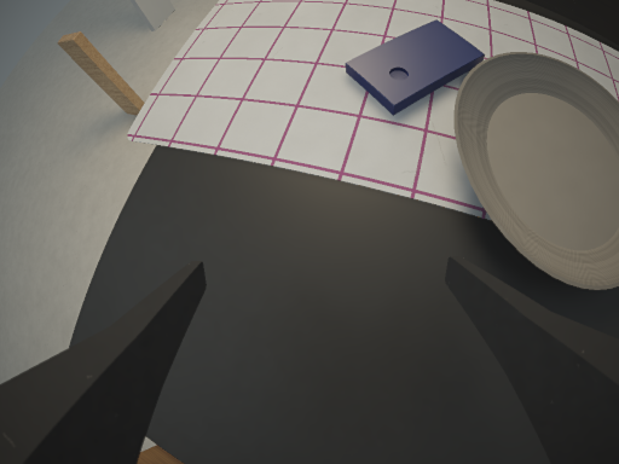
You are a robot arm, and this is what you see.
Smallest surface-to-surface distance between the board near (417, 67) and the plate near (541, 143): 1.6 cm
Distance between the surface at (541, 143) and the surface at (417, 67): 10.4 cm
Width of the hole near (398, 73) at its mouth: 1.4 cm
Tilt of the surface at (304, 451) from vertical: 90°
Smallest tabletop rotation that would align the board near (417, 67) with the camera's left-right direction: 33°
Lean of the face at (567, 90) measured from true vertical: 55°
